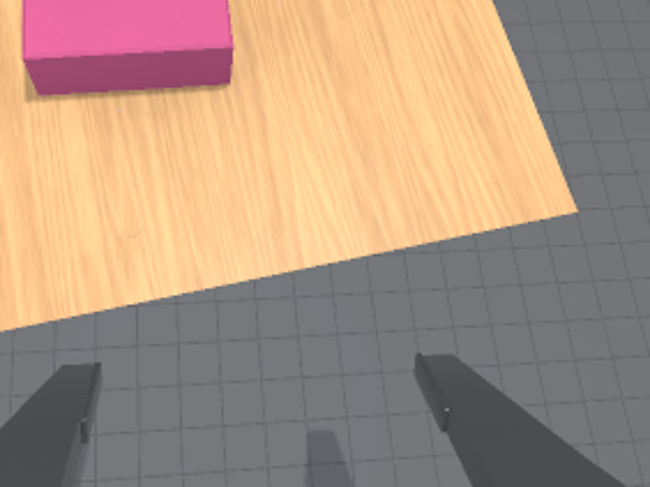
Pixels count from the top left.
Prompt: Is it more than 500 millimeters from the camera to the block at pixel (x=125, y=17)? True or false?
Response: false

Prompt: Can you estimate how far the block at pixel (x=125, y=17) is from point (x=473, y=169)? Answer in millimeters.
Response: 134 millimeters

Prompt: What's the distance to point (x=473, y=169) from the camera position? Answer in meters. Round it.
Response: 0.26 meters

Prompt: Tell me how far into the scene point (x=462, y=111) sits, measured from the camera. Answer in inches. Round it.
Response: 10 inches

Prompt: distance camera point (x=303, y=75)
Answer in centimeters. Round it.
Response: 26 centimeters

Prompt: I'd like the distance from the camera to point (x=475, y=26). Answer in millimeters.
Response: 275 millimeters

